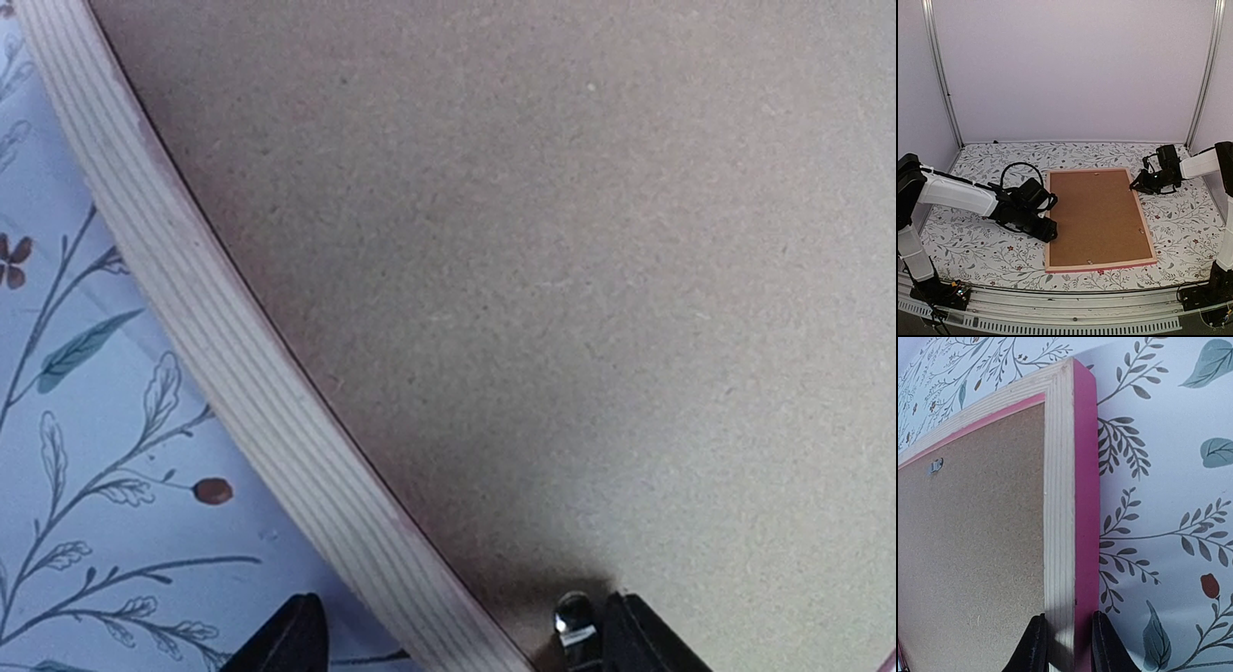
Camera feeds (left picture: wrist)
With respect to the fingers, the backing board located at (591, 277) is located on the right.
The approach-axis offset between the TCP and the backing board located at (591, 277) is 1.2 inches.
